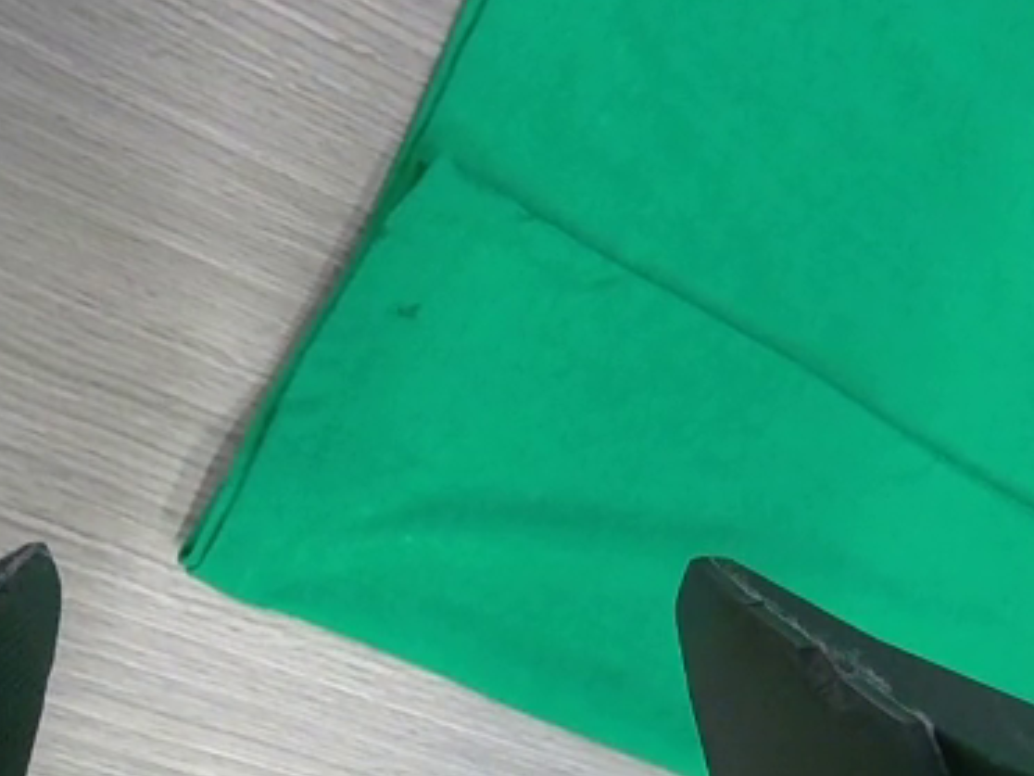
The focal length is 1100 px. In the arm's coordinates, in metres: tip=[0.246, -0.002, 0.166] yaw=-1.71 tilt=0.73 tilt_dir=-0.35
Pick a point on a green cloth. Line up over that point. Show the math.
Green cloth: pixel (829, 237)
Going straight down, the gripper lands at: (279, 413)
Offset right in the image ~ 0.161 m
Offset up in the image ~ 0.048 m
Image right, in the arm's axes = (cos(yaw), sin(yaw)) = (cos(-1.71), sin(-1.71)) = (-0.139, -0.990)
Image up, in the arm's axes = (-sin(yaw), cos(yaw)) = (0.990, -0.139)
Move = offset right * image right + offset up * image up = 0.161 * (-0.139, -0.990) + 0.048 * (0.990, -0.139) = (0.025, -0.166) m
Target = tip + move = (0.246, -0.002) + (0.025, -0.166) = (0.271, -0.168) m
Length of the move = sqrt(0.025**2 + (-0.166)**2) = 0.168 m
Lined up before the move (within 0.02 m)? 0.168 >= 0.02, so no
